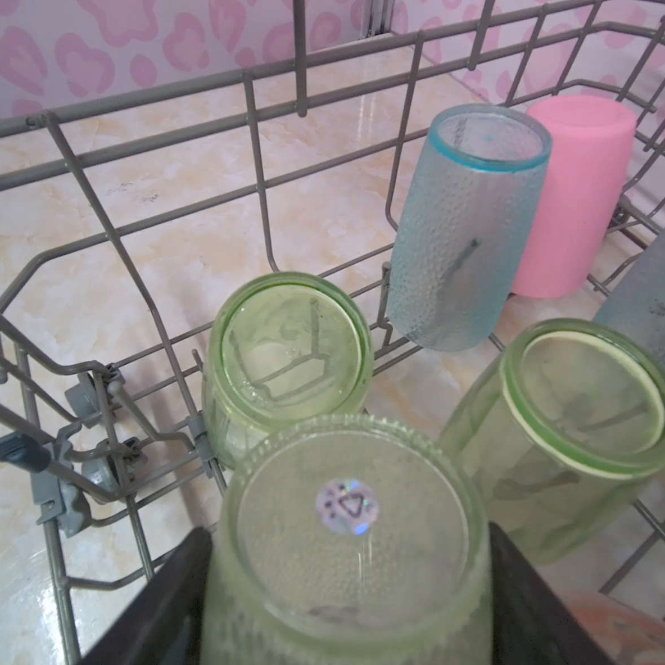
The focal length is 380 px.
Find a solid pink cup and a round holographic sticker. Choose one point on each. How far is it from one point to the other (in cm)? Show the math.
Solid pink cup: pixel (588, 123), depth ≈ 21.0 cm
Round holographic sticker: pixel (348, 507), depth ≈ 7.5 cm
Offset across the image ≈ 19.7 cm
Depth offset = 21.0 - 7.5 = 13.5 cm
Distance = √(offset across the image² + depth offset²) = √(19.7² + 13.5²) = 23.9 cm
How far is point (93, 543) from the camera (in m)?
0.215
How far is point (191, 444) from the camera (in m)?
0.242
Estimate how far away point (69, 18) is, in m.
0.428
